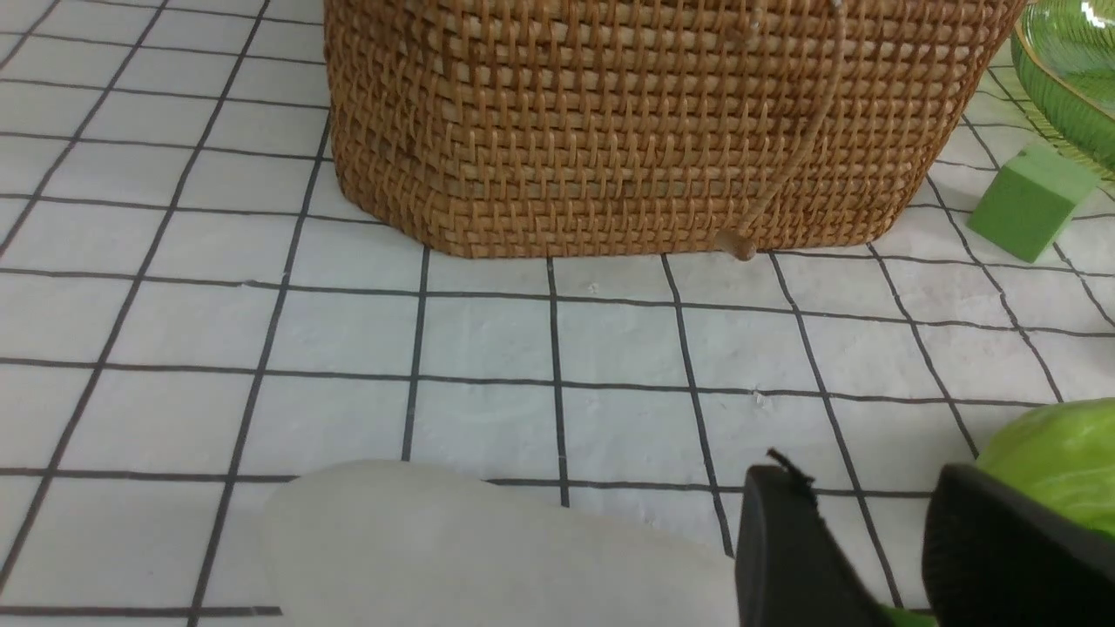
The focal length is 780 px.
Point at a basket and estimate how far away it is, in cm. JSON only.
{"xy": [645, 131], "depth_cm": 27.0}
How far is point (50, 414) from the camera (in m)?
0.229
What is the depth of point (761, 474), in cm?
10.9
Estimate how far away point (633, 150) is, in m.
0.275
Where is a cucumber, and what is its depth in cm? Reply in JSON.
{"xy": [1058, 448], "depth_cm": 21.0}
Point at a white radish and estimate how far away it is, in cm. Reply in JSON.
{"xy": [454, 549], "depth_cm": 21.7}
